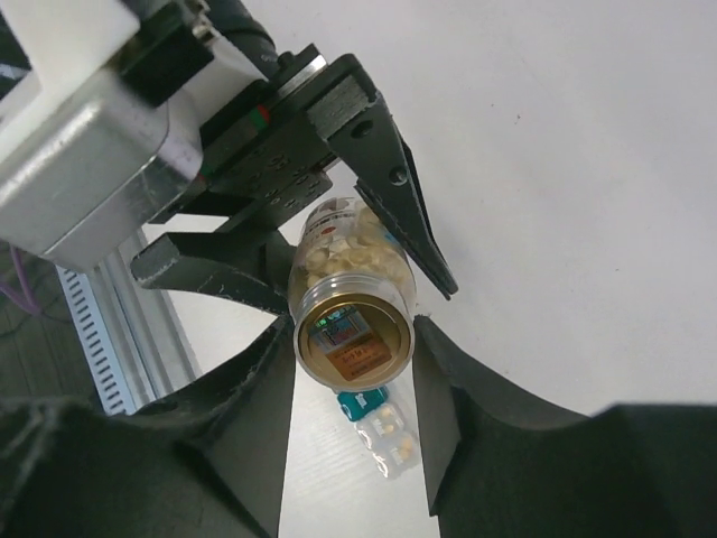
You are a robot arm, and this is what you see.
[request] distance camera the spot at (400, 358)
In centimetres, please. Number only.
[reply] 10.2
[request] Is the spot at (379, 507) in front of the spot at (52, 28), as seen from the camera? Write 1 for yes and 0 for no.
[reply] 0
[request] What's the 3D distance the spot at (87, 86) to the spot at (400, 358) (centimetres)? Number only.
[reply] 8.2
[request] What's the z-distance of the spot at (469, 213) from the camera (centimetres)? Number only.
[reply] 41.8
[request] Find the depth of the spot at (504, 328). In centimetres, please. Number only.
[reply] 39.5
